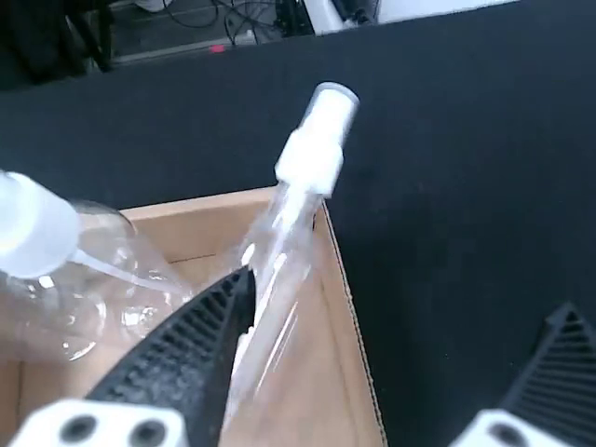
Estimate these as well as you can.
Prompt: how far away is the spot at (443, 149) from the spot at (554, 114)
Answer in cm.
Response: 6.6 cm

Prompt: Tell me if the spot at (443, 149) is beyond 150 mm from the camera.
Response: yep

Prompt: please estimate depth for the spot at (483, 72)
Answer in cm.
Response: 24.4 cm

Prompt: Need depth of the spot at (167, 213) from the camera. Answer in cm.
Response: 18.5 cm

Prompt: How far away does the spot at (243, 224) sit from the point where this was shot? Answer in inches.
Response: 7.8 in

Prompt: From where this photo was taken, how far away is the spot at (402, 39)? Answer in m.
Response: 0.255 m

